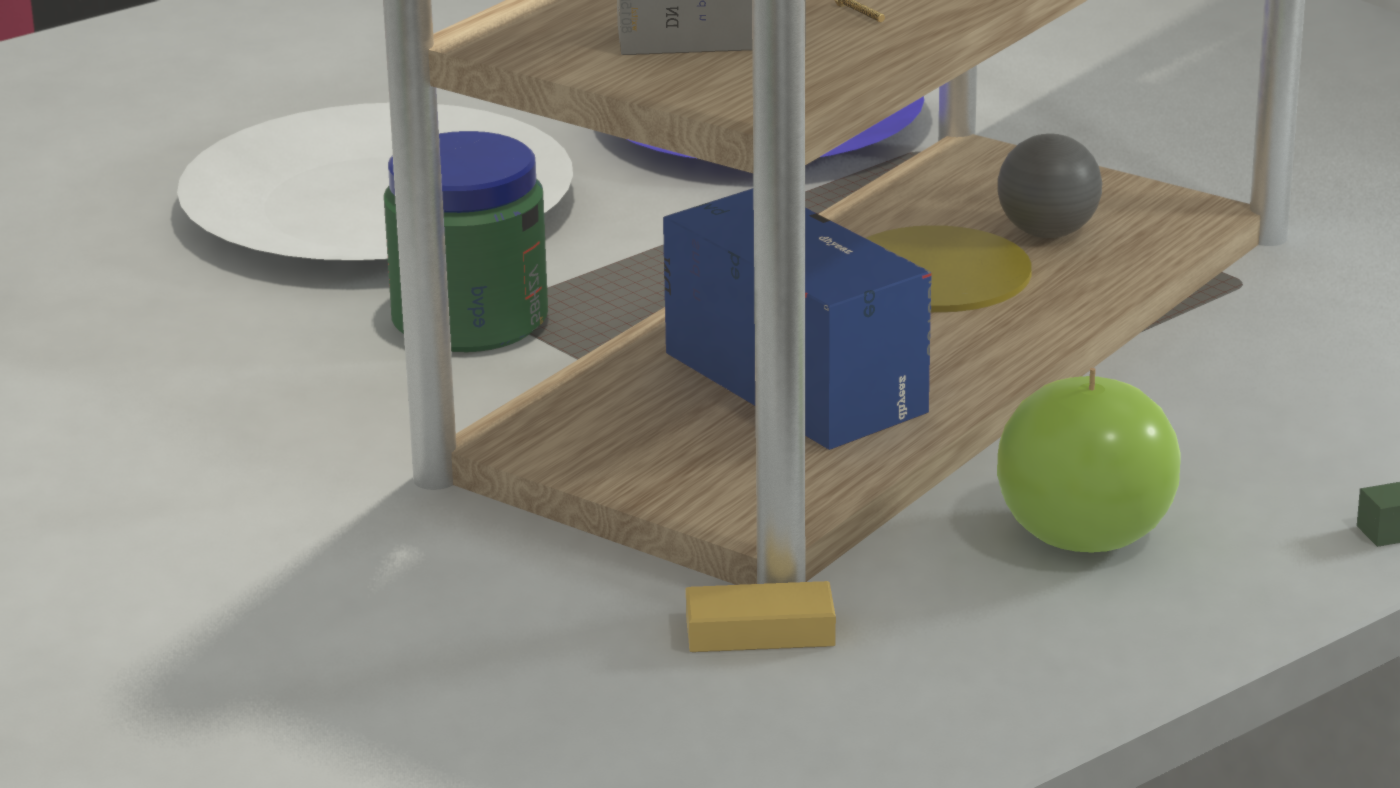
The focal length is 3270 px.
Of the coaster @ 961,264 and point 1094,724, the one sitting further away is the coaster @ 961,264.
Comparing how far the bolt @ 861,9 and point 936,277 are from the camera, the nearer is the bolt @ 861,9.
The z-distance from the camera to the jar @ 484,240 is 1.7m.
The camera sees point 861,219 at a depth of 1.8m.
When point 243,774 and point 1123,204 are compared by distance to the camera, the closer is point 243,774.
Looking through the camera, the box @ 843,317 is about 1.5m away.
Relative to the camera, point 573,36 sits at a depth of 1.5m.
